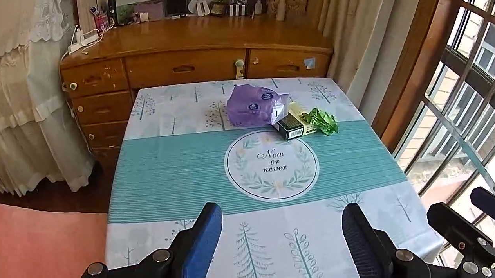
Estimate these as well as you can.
breadth of the purple bag	0.09 meters.
farther item, the tree-print cloth vs the purple bag	The purple bag.
